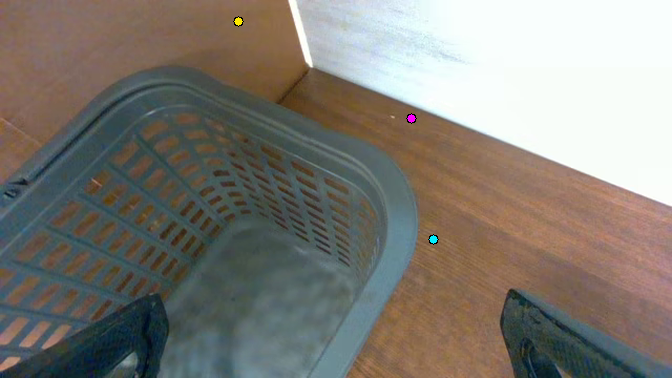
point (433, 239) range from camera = 0.499 meters.
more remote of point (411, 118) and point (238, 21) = Point (411, 118).
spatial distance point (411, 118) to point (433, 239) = 0.232 meters.
